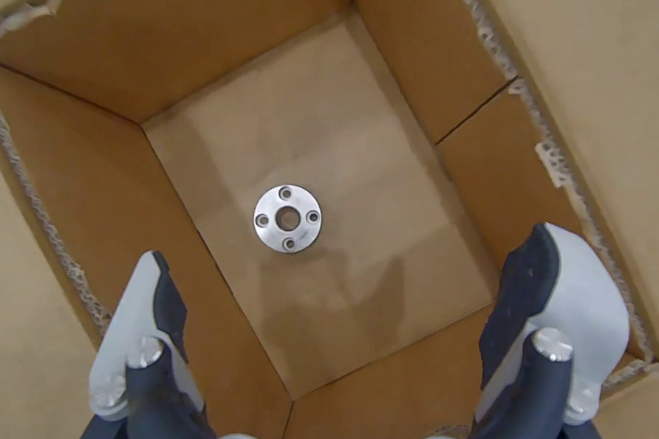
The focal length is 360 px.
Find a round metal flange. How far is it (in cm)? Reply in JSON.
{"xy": [287, 215], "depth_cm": 29.9}
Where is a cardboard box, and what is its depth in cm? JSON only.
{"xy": [474, 50], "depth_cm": 16.9}
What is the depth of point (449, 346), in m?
0.28
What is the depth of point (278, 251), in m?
0.29
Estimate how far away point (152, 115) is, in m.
0.31
